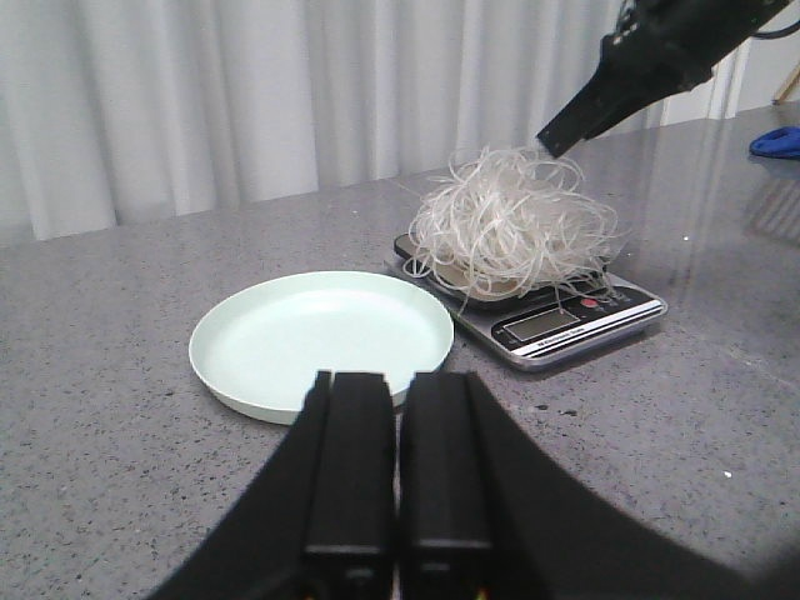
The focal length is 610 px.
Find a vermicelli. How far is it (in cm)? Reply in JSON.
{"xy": [513, 225], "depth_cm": 43.0}
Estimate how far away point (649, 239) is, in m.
0.631
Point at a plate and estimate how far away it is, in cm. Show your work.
Location: (321, 341)
Opposite edges: (193, 368), (450, 320)
Apparent span = √((450 − 193)² + (368 − 320)²) = 261 px
Physical span ≈ 17.8 cm
Depth = focal length × physical span ÷ apparent span = 610 × 17.8 ÷ 261 = 41.6 cm
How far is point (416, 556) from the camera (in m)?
0.075
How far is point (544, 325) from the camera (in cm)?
43.4
